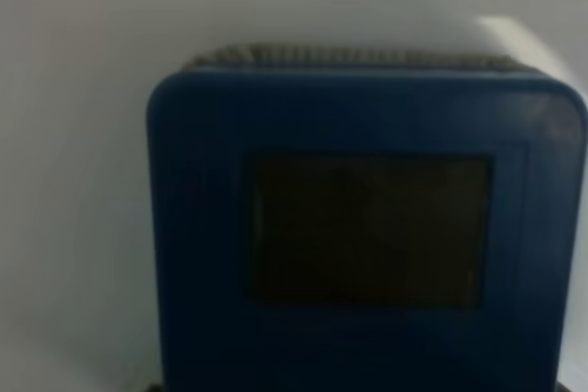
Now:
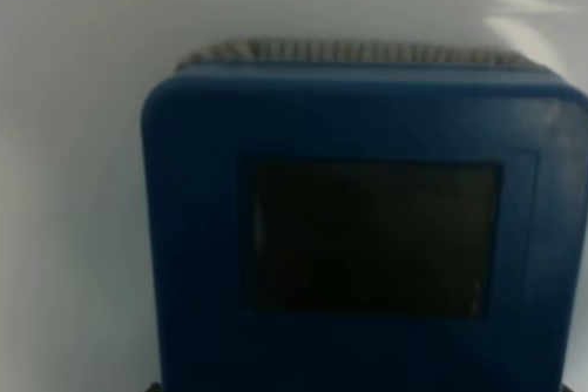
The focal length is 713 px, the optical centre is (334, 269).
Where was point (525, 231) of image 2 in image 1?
moved
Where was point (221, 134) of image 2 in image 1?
moved
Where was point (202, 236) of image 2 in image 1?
moved
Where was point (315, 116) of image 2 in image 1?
moved
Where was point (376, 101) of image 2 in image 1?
moved
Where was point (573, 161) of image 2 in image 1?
moved
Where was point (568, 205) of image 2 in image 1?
moved
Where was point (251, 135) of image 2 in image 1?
moved
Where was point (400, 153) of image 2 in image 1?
moved
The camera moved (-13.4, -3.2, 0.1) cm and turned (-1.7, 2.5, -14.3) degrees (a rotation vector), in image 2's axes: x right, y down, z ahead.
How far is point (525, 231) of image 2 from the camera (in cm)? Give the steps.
Same point in image 1: it moved, so can't triangulate
Depth ~ 9.0 cm
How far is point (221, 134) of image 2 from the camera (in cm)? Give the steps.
Same point in image 1: it moved, so can't triangulate
Depth ~ 8.6 cm
